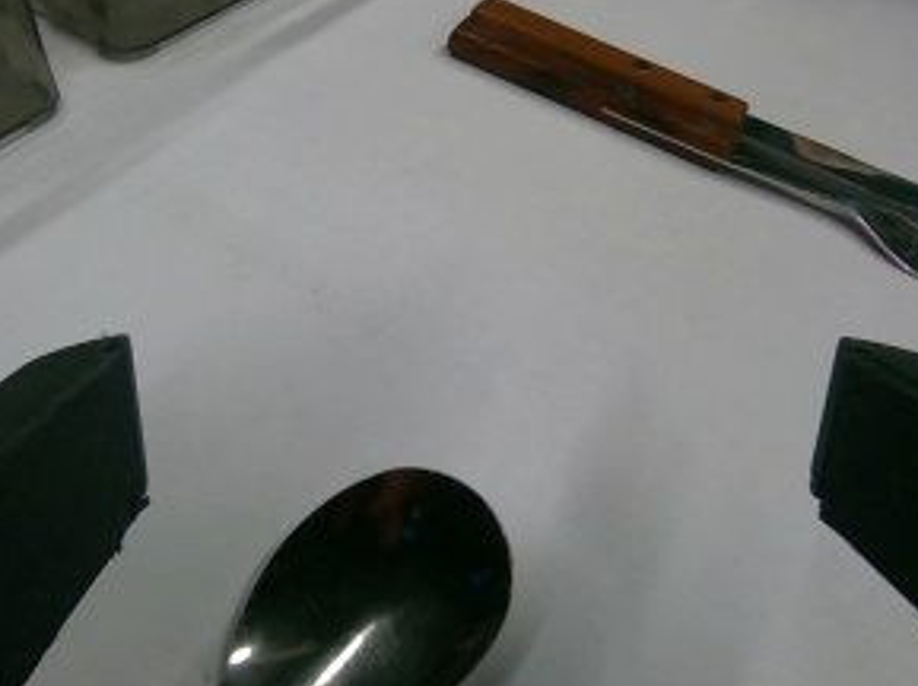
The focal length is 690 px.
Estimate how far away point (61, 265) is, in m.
0.163
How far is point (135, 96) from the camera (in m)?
0.205
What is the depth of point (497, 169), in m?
0.202
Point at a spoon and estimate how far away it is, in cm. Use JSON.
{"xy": [379, 592], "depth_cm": 11.1}
